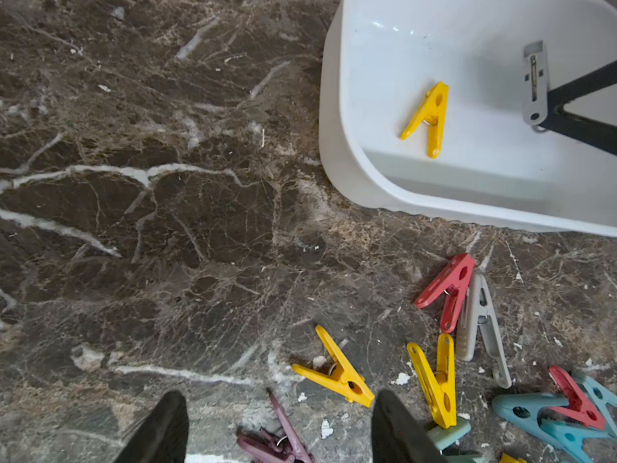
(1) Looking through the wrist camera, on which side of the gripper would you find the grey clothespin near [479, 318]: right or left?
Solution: Right
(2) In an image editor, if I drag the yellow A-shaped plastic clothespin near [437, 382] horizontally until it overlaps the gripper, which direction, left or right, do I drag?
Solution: Left
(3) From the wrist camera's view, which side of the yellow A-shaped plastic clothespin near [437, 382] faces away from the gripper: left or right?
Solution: Right
